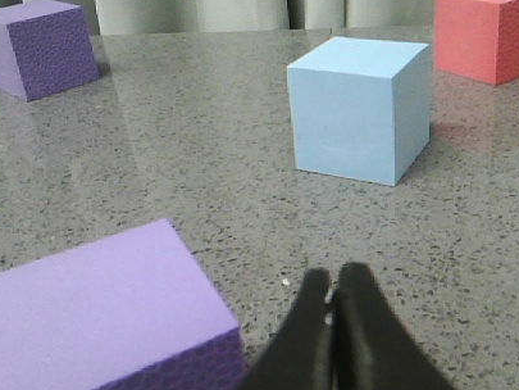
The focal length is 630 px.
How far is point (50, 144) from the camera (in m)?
0.406
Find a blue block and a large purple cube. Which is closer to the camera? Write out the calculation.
Blue block: pixel (358, 91), depth ≈ 32.0 cm
Large purple cube: pixel (96, 349), depth ≈ 14.8 cm
Depths: 14.8 < 32.0
Closer to the camera: large purple cube
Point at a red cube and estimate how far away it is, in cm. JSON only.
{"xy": [491, 25], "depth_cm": 44.3}
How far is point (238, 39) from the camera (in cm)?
60.5
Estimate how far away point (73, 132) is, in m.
0.421
